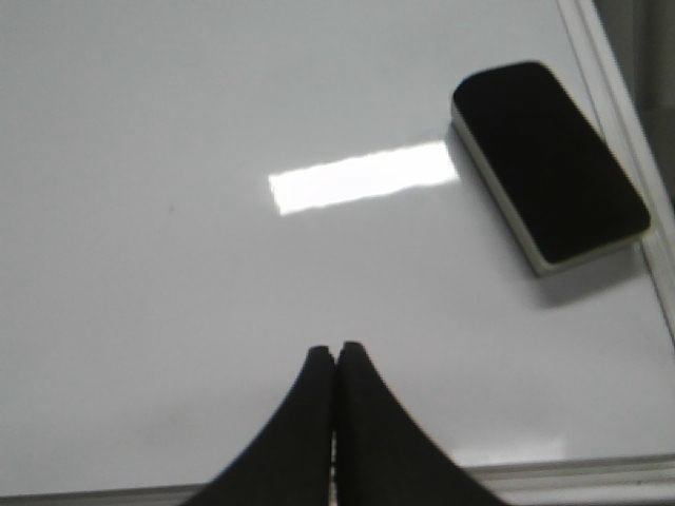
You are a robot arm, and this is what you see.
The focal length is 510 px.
**Question:** Compute the depth of the surface at x=53, y=88 in camera coordinates. Answer in cm. Digits only.
**Answer:** 35.0

**Question:** how far away is the surface at x=451, y=80 from the camera in this shot
Answer in cm. Digits only.
**Answer:** 30.4

**Question:** Compare the depth of the surface at x=525, y=383 and the surface at x=77, y=41. Which is farther?
**Answer:** surface at x=77, y=41

**Question:** If you stretched a string from the surface at x=161, y=266 straight to the surface at x=525, y=383, how long would it be in cm? Digits only.
**Answer:** 19.6

